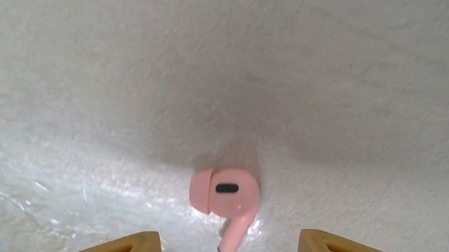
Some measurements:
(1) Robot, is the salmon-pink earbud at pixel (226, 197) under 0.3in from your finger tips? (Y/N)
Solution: N
